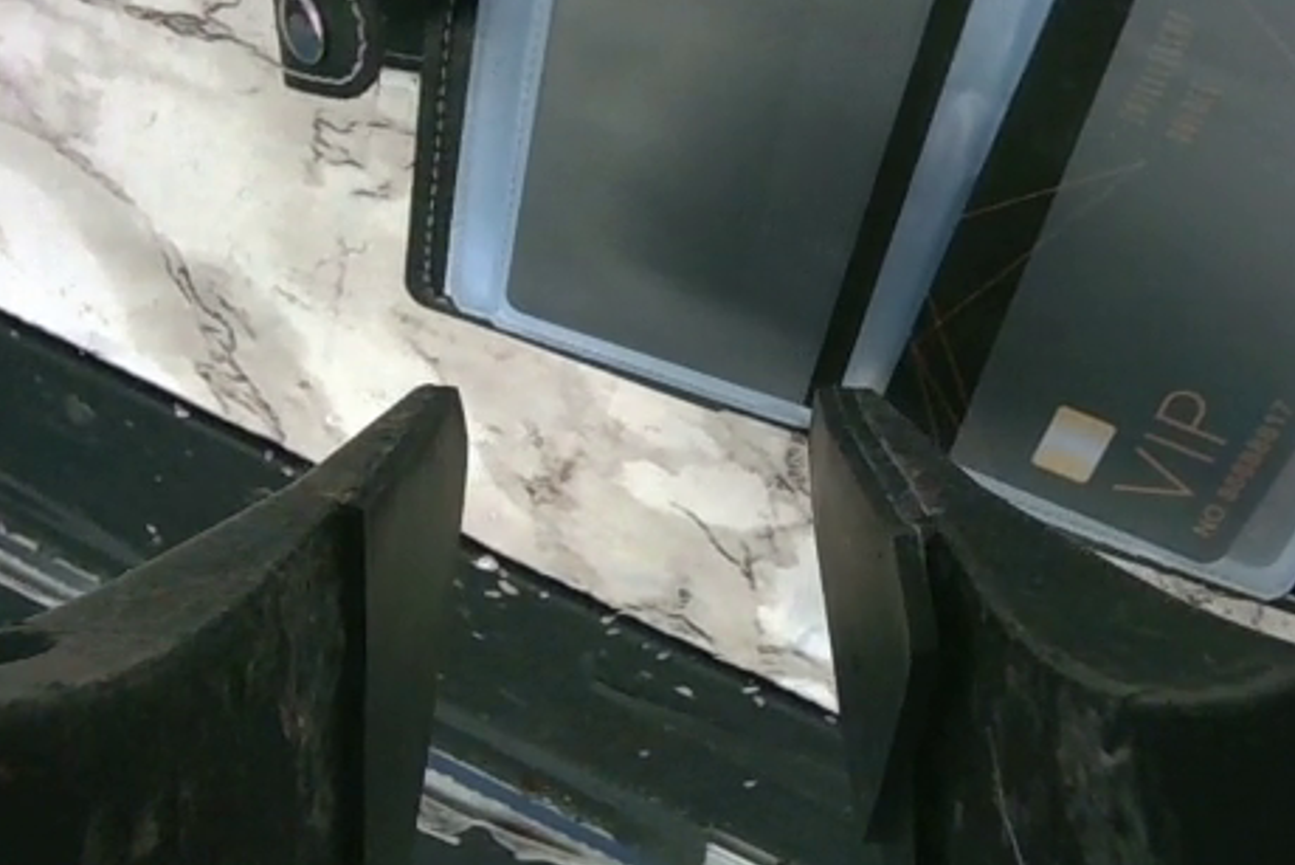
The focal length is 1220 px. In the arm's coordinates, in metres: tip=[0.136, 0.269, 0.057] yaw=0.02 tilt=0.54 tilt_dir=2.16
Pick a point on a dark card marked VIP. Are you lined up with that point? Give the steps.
Dark card marked VIP: pixel (1240, 285)
Where the gripper would land: (723, 285)
Offset right in the picture ~ 0.069 m
Offset up in the picture ~ 0.011 m
Picture right, in the arm's axes = (cos(yaw), sin(yaw)) = (cos(0.02), sin(0.02)) = (1.000, 0.020)
Picture up, in the arm's axes = (-sin(yaw), cos(yaw)) = (-0.020, 1.000)
Move = offset right * picture right + offset up * picture up = 0.069 * (1.000, 0.020) + 0.011 * (-0.020, 1.000) = (0.069, 0.012) m
New position = tip + move = (0.136, 0.269) + (0.069, 0.012) = (0.205, 0.281) m
Distance to move = sqrt(0.069**2 + 0.012**2) = 0.070 m
Lined up (within 0.02 m)? 0.070 >= 0.02, so no
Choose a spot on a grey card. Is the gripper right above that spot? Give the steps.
Grey card: pixel (736, 57)
Where the gripper would land: (723, 285)
Offset right in the picture ~ 0.002 m
Offset up in the picture ~ 0.035 m
Picture right, in the arm's axes = (cos(yaw), sin(yaw)) = (cos(0.02), sin(0.02)) = (1.000, 0.020)
Picture up, in the arm's axes = (-sin(yaw), cos(yaw)) = (-0.020, 1.000)
Move = offset right * picture right + offset up * picture up = 0.002 * (1.000, 0.020) + 0.035 * (-0.020, 1.000) = (0.001, 0.035) m
New position = tip + move = (0.136, 0.269) + (0.001, 0.035) = (0.137, 0.304) m
Distance to move = sqrt(0.001**2 + 0.035**2) = 0.035 m
Lined up (within 0.02 m)? 0.035 >= 0.02, so no
